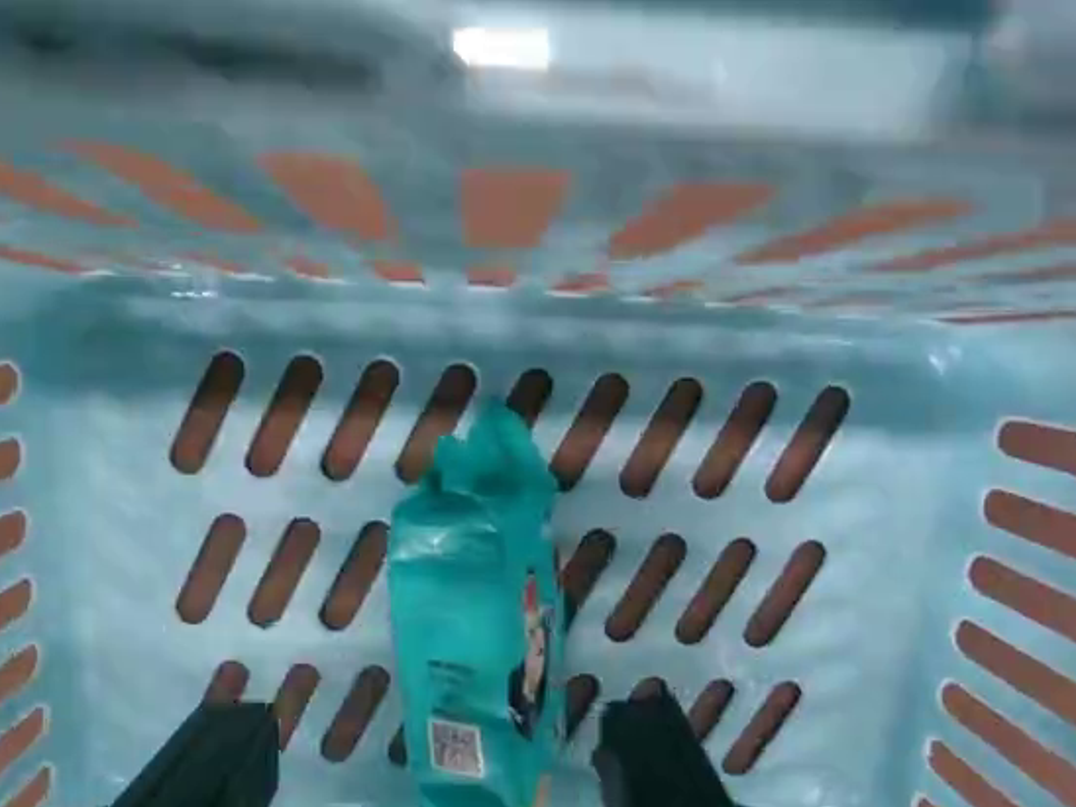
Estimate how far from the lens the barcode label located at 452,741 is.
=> I'd estimate 19.3 cm.
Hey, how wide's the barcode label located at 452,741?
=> It's about 1.3 cm across.
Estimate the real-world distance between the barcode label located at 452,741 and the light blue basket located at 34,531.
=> The distance is about 12.7 cm.
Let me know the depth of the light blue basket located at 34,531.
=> I'd estimate 20.6 cm.
